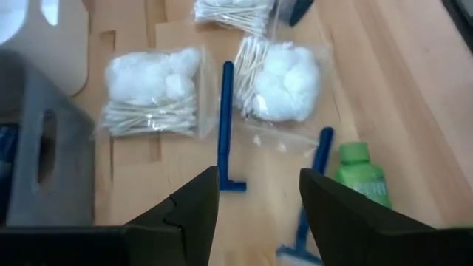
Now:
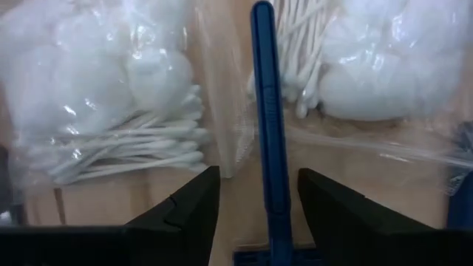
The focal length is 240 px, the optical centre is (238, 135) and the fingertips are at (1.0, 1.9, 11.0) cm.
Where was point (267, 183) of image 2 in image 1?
[219, 140]
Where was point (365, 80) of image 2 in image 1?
[271, 101]
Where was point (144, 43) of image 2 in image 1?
[175, 72]
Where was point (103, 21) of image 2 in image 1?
[160, 62]
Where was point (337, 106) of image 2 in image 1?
[259, 112]
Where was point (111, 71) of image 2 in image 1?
[158, 82]
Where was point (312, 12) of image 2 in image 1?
[253, 68]
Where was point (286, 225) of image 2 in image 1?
[225, 160]
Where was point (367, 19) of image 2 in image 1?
[274, 74]
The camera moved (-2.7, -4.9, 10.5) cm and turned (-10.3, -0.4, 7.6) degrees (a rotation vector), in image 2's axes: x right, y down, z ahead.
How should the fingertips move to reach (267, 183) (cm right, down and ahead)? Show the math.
Match in image 1: (219, 140)
Lens distortion: small
Corrected for the turn = (219, 140) rotated by (10.3, 0.4, -7.6) degrees = (218, 99)
Shift in y = 99 − 183 = -84 px
Pixels from centre = 99 − 135 = -36 px
Depth = (focal length × move down − pixels from centre × move ahead) / shift = (240 × (-4.9) − (-36) × 10.5) / (-84) = (-1176 − (-378)) / (-84) = -798 / (-84) = 9.5 cm
Right of the camera = (x − centre x) × depth / focal length = (267 − 238) × 9.5 / 240 = 1.1 cm
Down from the camera = (y − centre y) × depth / focal length = (183 − 135) × 9.5 / 240 = 1.9 cm
Offset = (right, down, depth) − fingertips = (1.1, 1.9, 9.5) − (1.0, 1.9, 11.0) = (0.1, 0.0, -1.5) cm
Between the fingers? yes
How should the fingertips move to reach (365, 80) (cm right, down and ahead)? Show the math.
Match in image 1: (271, 101)
Lens distortion: small
Corrected for the turn = (271, 101) rotated by (10.3, 0.4, -7.6) degrees = (266, 51)
Shift in x = 266 − 365 = -99 px
Pixels from centre = 266 − 238 = 28 px
Depth = (focal length × move right − pixels from centre × move ahead) / shift = (240 × (-2.7) − 28 × 10.5) / (-99) = (-648 − 294) / (-99) = -942 / (-99) = 9.5 cm
Right of the camera = (x − centre x) × depth / focal length = (365 − 238) × 9.5 / 240 = 5.0 cm
Down from the camera = (y − centre y) × depth / focal length = (80 − 135) × 9.5 / 240 = -2.2 cm
Offset = (right, down, depth) − fingertips = (5.0, -2.2, 9.5) − (1.0, 1.9, 11.0) = (4.0, -4.1, -1.5) cm
Between the fingers? no
